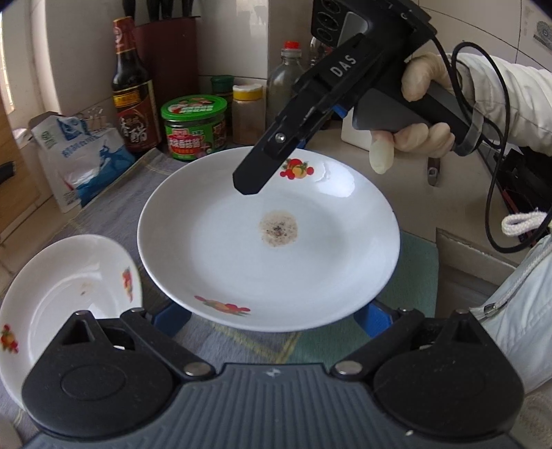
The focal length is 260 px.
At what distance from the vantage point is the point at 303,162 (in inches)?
8.49

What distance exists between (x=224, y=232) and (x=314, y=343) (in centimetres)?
10.3

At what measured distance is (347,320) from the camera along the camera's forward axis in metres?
0.186

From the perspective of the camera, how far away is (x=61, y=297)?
17.9 centimetres

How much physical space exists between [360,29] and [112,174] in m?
0.339

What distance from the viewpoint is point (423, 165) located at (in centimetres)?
39.2

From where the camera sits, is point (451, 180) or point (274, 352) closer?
point (274, 352)

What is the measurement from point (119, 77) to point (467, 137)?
424mm

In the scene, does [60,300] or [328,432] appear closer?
[328,432]

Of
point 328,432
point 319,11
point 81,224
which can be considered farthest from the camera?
point 81,224

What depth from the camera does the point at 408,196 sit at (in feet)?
1.044

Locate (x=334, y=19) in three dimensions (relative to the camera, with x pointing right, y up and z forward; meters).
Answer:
(0.049, 0.167, 0.150)

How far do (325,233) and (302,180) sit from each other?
0.055m

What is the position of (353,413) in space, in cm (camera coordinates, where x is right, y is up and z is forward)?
(1.8, -4.0, 4.4)

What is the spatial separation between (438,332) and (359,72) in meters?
0.128

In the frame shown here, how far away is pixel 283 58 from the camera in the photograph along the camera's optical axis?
0.988 ft

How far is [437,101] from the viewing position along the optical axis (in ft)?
0.496

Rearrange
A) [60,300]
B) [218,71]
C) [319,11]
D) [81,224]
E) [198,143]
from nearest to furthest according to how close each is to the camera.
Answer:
[319,11], [60,300], [81,224], [198,143], [218,71]

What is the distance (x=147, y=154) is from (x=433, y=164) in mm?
457

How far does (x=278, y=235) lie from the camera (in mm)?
183

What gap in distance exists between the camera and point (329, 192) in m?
0.203

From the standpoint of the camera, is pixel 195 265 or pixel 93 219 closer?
pixel 195 265

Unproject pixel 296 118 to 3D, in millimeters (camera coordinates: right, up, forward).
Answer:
(12, 54, 120)
